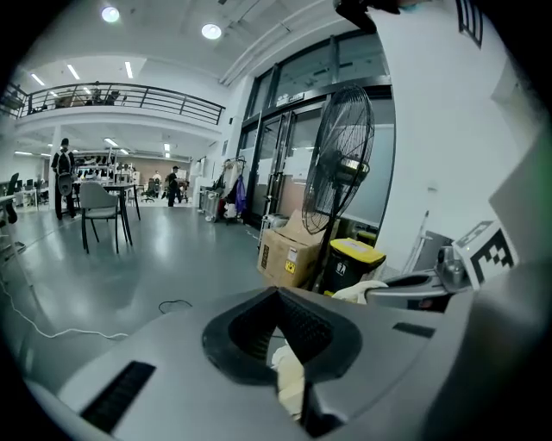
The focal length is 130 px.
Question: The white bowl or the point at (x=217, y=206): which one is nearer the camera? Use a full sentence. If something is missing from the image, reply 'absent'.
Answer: absent

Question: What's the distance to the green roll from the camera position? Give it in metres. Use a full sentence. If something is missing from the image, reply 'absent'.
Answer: absent

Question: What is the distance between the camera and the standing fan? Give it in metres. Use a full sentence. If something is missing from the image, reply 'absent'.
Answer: From the viewpoint of this photo, the standing fan is 0.570 metres away.

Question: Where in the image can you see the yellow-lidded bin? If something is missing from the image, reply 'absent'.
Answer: (x=354, y=256)

